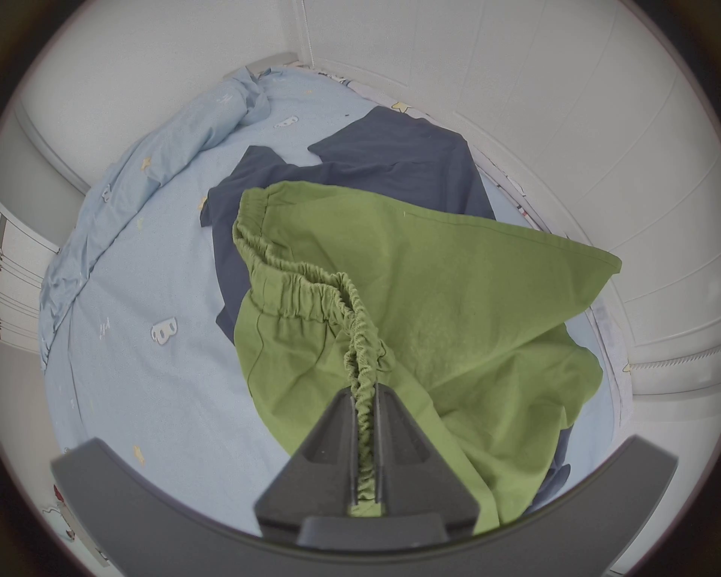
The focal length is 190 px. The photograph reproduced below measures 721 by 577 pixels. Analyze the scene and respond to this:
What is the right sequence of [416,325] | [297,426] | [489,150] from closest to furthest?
[297,426], [416,325], [489,150]

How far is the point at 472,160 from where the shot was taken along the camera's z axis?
23.4 centimetres

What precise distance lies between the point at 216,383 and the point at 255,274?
0.484 feet

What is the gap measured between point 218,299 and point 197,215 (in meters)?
0.157

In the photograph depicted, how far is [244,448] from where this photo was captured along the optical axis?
152mm

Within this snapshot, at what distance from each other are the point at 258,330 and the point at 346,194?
166mm

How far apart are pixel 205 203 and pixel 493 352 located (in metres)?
0.395

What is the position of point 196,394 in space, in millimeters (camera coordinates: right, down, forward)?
(-190, 123, 168)

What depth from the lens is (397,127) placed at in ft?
0.922

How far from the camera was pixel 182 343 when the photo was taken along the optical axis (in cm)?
18.5

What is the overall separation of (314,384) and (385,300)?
9.0 centimetres

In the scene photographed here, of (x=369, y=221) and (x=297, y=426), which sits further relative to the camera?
(x=369, y=221)

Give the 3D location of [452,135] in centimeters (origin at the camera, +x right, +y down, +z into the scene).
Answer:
(15.4, -25.3, 24.9)

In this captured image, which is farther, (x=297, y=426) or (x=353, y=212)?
(x=353, y=212)

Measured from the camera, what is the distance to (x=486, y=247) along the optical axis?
18.3 centimetres

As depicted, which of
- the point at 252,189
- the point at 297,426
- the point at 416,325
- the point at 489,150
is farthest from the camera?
the point at 489,150

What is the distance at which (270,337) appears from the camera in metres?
0.129

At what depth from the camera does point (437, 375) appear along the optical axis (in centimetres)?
14.7

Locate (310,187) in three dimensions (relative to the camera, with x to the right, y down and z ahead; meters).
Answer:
(-0.057, -0.118, 0.207)

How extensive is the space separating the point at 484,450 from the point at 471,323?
0.388ft

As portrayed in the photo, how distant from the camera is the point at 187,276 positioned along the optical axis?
210 millimetres

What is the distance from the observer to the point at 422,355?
154 millimetres

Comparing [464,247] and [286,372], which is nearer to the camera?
[286,372]
